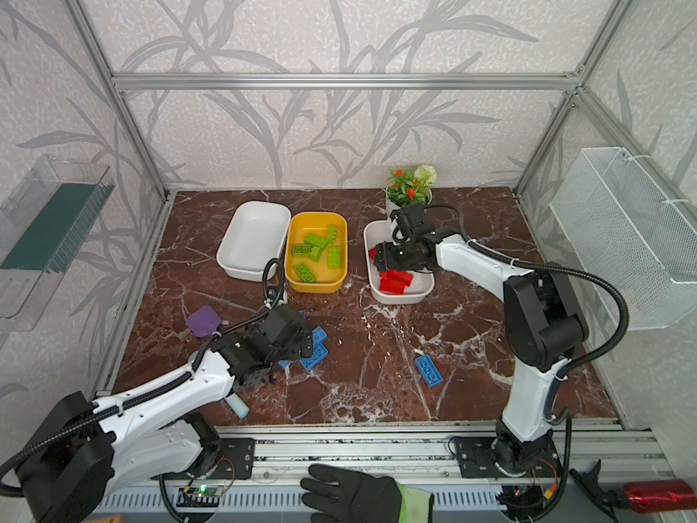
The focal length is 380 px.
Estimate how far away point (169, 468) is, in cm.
59.2
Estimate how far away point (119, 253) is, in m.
1.035
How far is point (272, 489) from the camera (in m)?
0.719
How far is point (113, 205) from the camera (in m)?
1.009
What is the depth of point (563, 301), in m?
0.526
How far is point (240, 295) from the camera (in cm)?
98.8
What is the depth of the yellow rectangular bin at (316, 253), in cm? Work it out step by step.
True size ≈ 17.4 cm
Endpoints: (285, 253), (348, 253)
Apparent size = 348 - 285 = 63 px
Distance = focal length × true size / apparent size = 380 × 17.4 / 63 = 105.0 cm
